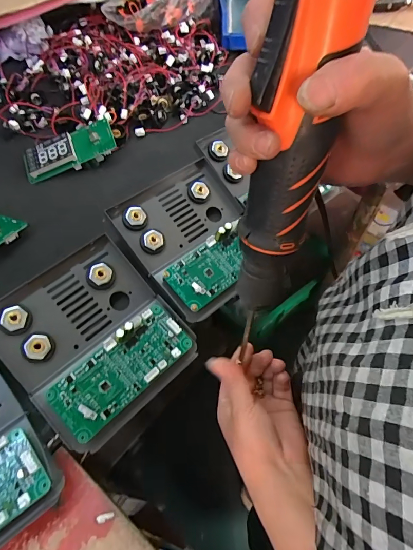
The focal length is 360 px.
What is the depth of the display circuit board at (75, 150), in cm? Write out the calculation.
Opposite edges: (25, 169), (113, 135)
True size: about 13.8 cm
Size in the image = sqrt((113 - 25)^2 + (169 - 135)^2) = 94 px
Distance = focal length * true size / size in the image = 360 * 13.8 / 94 = 52.9 cm
